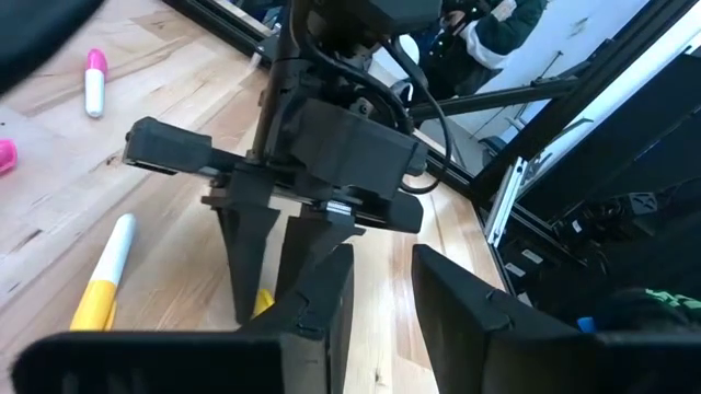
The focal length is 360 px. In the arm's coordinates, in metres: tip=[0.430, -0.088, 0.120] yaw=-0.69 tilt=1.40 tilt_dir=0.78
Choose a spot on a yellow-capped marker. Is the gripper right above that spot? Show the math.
Yellow-capped marker: at (93, 317)
Going straight down, the gripper lands: below the image
Error right in the image ≈ -0.082 m
Error up in the image ≈ 0.023 m
Image right, in the arm's axes = (cos(yaw), sin(yaw)) = (cos(-0.69), sin(-0.69)) = (0.771, -0.637)
Image up, in the arm's axes = (-sin(yaw), cos(yaw)) = (0.637, 0.771)
Move = error right × image right + error up × image up = -0.082 × (0.771, -0.637) + 0.023 × (0.637, 0.771) = (-0.049, 0.070) m
Target = tip + move = (0.430, -0.088) + (-0.049, 0.070) = (0.381, -0.018) m
Length of the move = √((-0.049)² + 0.070²) = 0.085 m
Lined up (within 0.02 m)? 0.085 ≥ 0.02, so no
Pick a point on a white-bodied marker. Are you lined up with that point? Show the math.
White-bodied marker: at (95, 67)
Going straight down, the gripper lands: below the image
Error right in the image ≈ -0.196 m
Error up in the image ≈ 0.211 m
Image right, in the arm's axes = (cos(yaw), sin(yaw)) = (cos(-0.69), sin(-0.69)) = (0.771, -0.637)
Image up, in the arm's axes = (-sin(yaw), cos(yaw)) = (0.637, 0.771)
Move = error right × image right + error up × image up = -0.196 × (0.771, -0.637) + 0.211 × (0.637, 0.771) = (-0.017, 0.288) m
Target = tip + move = (0.430, -0.088) + (-0.017, 0.288) = (0.413, 0.200) m
Length of the move = √((-0.017)² + 0.288²) = 0.289 m
Lined up (within 0.02 m)? 0.289 ≥ 0.02, so no
